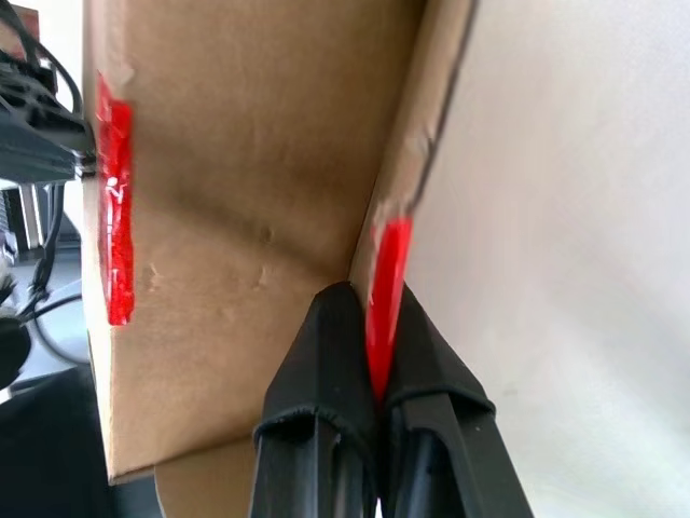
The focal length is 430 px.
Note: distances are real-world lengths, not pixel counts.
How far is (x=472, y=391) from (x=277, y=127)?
57 mm

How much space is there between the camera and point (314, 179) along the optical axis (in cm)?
9.1

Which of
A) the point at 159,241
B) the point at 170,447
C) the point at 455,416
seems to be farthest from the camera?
the point at 170,447

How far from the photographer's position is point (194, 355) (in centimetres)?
10.5

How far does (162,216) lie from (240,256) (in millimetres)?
20

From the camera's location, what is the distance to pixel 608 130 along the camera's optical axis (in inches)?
3.99

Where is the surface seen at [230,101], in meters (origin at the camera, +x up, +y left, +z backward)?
(0.026, 0.020, -0.075)

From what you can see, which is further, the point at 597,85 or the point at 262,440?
the point at 597,85

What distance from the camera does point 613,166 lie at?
3.99 inches

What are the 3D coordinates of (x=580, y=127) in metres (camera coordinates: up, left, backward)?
(0.031, -0.060, -0.105)

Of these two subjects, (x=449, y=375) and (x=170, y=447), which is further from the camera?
(x=170, y=447)

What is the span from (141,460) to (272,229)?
8.6 centimetres

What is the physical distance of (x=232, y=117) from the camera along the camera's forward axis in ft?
0.249

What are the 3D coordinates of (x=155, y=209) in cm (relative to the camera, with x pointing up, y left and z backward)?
(0.8, 3.4, -7.7)

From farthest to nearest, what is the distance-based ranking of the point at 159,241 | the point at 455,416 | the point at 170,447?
the point at 170,447, the point at 159,241, the point at 455,416

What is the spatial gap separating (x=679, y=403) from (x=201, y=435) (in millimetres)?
126

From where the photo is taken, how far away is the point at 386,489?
0.061 m

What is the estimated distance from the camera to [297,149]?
8.5 centimetres

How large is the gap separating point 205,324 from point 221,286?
0.012 m

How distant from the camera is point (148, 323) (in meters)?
0.091

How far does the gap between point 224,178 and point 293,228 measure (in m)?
0.020

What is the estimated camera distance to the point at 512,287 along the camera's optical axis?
0.118 metres

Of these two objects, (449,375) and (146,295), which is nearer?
(449,375)
